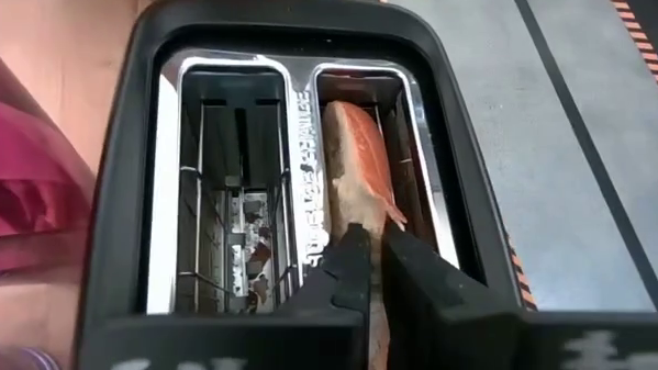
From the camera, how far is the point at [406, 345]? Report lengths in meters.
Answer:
around 0.08 m
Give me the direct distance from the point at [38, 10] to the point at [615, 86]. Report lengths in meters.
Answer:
around 2.06 m
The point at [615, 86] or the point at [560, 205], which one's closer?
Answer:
the point at [560, 205]
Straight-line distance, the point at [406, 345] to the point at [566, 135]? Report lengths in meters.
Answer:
around 1.69 m
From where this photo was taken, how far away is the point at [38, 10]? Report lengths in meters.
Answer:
around 0.28 m
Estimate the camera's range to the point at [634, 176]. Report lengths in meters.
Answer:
around 1.44 m
